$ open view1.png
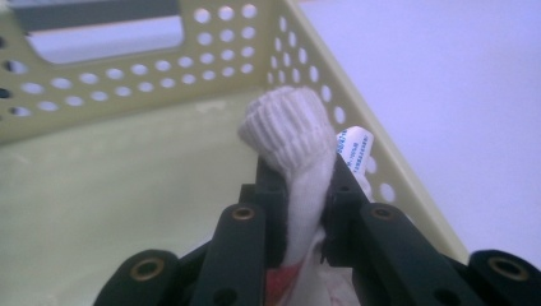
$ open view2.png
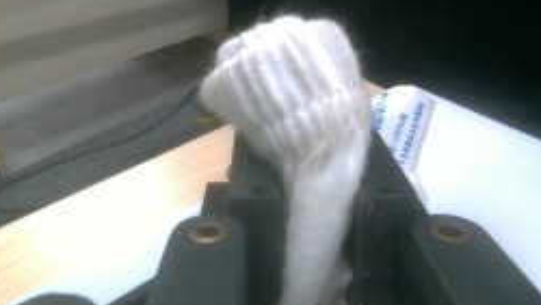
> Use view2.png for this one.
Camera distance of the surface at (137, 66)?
Approximately 207.4 centimetres.
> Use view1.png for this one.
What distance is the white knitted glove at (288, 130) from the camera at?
It's roughly 8.1 centimetres from the lens.
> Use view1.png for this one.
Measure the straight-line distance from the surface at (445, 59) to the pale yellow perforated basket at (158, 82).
Looks like 28.4 centimetres.
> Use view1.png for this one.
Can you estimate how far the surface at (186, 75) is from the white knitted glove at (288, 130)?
I get 14.0 centimetres.
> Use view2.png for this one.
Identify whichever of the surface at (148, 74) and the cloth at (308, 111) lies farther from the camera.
My answer is the surface at (148, 74).
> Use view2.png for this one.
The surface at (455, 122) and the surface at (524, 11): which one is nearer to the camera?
Looks like the surface at (455, 122).
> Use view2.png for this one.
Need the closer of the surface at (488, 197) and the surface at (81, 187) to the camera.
Should be the surface at (488, 197).
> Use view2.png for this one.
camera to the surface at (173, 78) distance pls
I'd say 201.2 centimetres.
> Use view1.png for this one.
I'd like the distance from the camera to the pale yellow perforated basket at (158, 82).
19.0 centimetres.
